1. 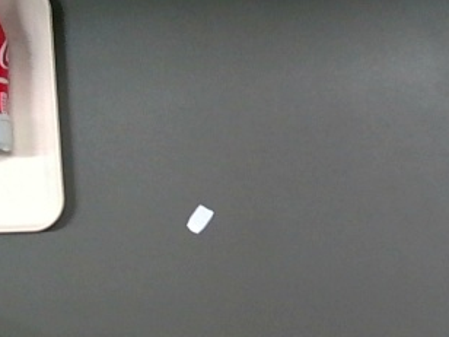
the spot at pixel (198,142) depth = 63 cm
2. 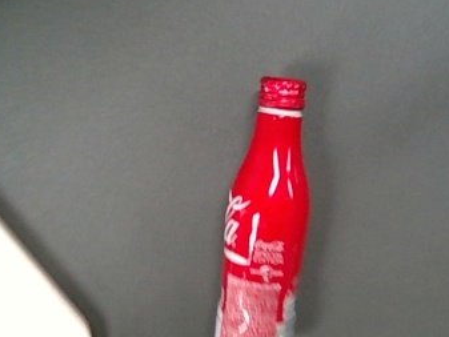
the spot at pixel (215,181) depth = 34 cm
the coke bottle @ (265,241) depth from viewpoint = 29 cm
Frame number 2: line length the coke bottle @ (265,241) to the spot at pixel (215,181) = 7 cm
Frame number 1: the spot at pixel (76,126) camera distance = 65 cm
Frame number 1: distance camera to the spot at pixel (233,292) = 61 cm
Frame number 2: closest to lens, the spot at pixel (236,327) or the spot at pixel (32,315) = the spot at pixel (236,327)
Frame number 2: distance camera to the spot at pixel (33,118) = 34 cm
